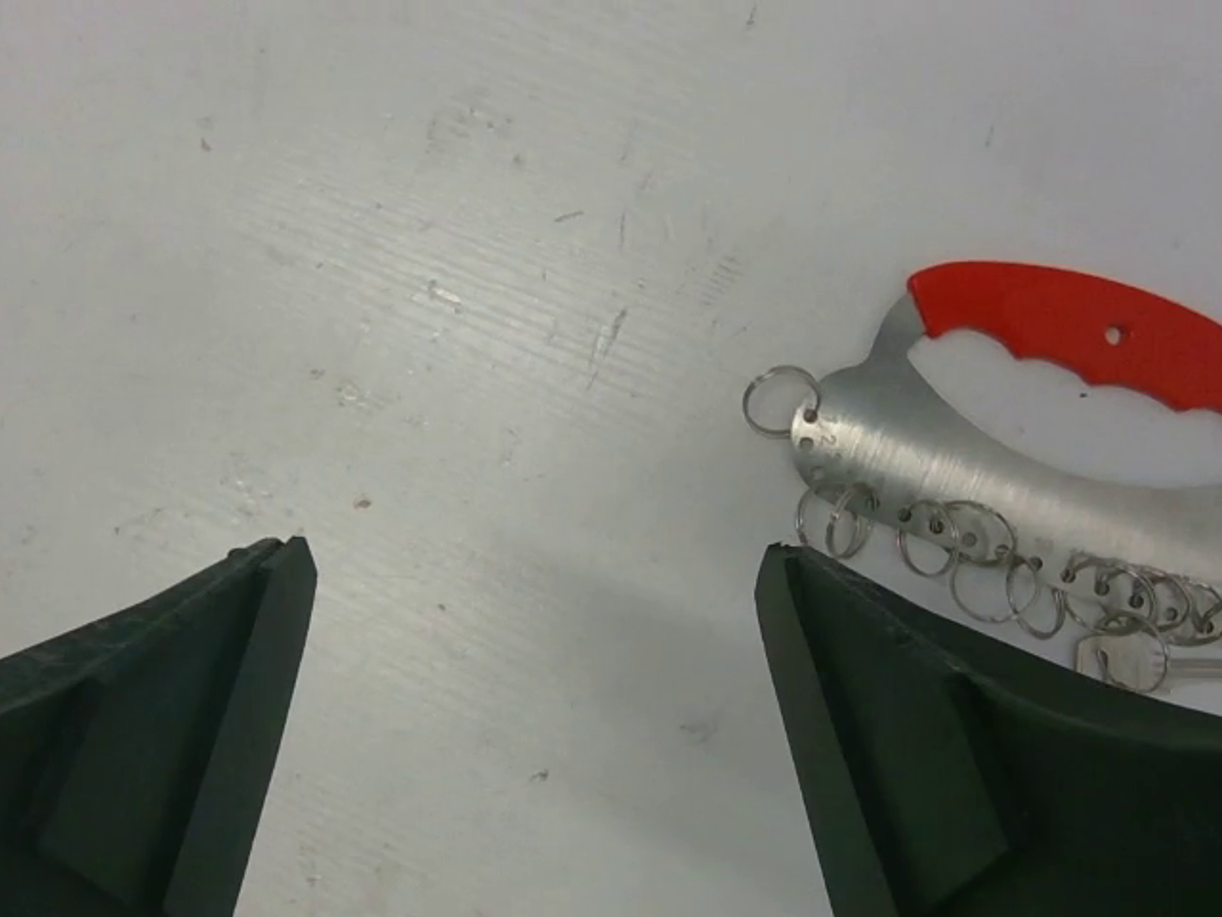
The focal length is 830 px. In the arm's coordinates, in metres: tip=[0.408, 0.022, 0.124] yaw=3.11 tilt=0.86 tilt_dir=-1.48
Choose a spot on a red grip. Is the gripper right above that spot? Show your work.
Red grip: at (1112, 344)
Where the gripper would land: (589, 506)
Error right in the image ~ 0.156 m
Error up in the image ~ 0.050 m
Image right, in the arm's axes = (cos(yaw), sin(yaw)) = (cos(3.11), sin(3.11)) = (-1.000, 0.032)
Image up, in the arm's axes = (-sin(yaw), cos(yaw)) = (-0.032, -1.000)
Move = error right * image right + error up * image up = 0.156 * (-1.000, 0.032) + 0.050 * (-0.032, -1.000) = (-0.158, -0.045) m
Goal = tip + move = (0.408, 0.022) + (-0.158, -0.045) = (0.250, -0.023) m
Distance to move = sqrt((-0.158)**2 + (-0.045)**2) = 0.164 m
Lined up (within 0.02 m)? 0.164 >= 0.02, so no
